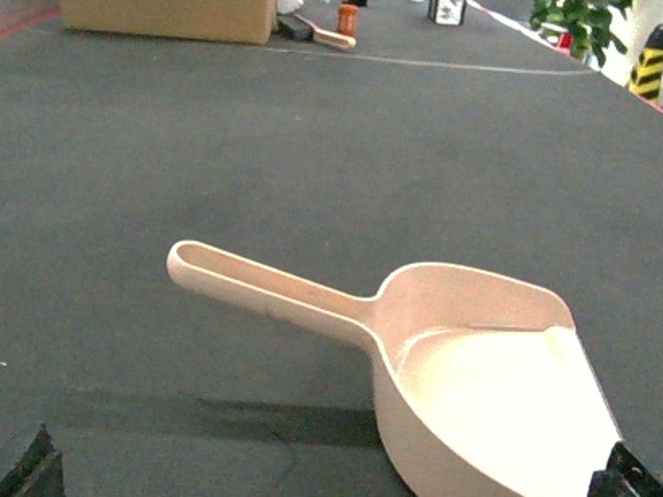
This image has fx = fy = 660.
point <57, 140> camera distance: 81.7 cm
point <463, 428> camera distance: 40.4 cm
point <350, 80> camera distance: 124.7 cm
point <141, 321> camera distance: 47.4 cm
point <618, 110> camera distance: 120.0 cm
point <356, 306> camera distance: 39.3 cm
